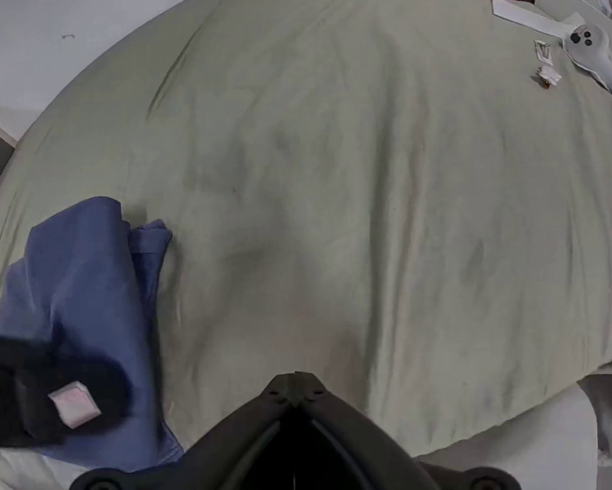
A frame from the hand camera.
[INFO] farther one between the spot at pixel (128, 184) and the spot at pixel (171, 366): the spot at pixel (128, 184)
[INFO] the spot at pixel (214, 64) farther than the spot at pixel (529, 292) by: 0.172 meters
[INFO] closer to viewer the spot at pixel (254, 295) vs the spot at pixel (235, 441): the spot at pixel (235, 441)
